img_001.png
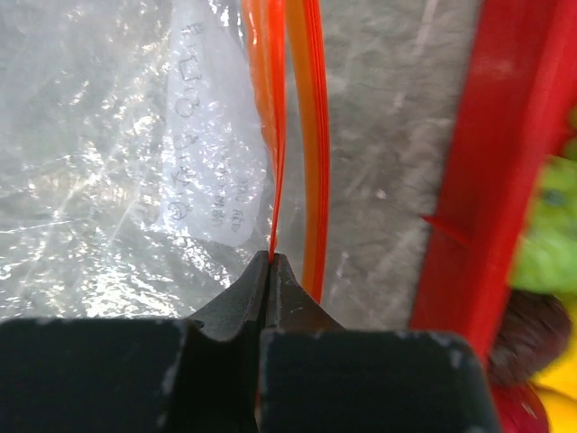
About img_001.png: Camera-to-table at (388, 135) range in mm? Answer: Roughly 208 millimeters
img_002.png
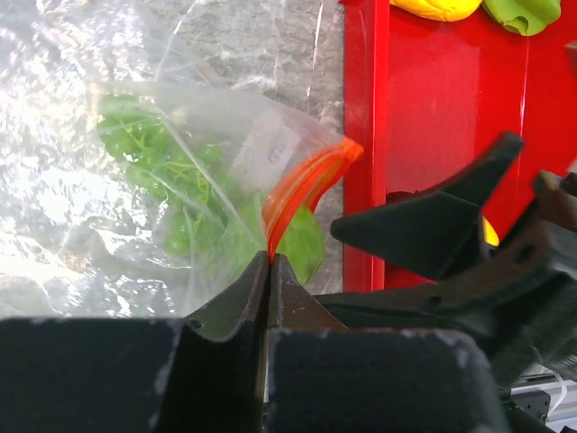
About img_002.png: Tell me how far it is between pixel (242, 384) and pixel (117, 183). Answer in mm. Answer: Roughly 259 millimeters
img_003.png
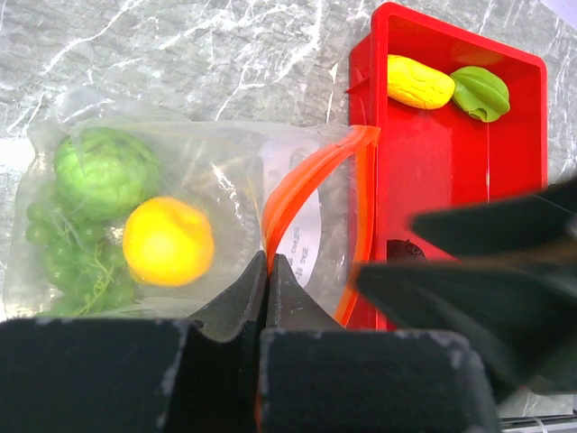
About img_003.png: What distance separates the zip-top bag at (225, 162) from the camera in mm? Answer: Roughly 354 millimeters
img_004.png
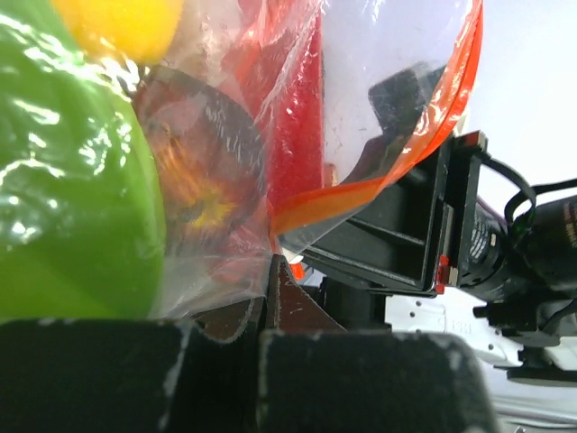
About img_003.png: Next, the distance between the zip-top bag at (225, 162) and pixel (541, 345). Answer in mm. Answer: Roughly 293 millimeters
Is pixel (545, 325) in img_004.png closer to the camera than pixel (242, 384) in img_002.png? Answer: Nope
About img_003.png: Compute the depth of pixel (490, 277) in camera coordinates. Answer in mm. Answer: Roughly 128 millimeters
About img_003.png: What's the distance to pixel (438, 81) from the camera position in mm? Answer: Roughly 424 millimeters
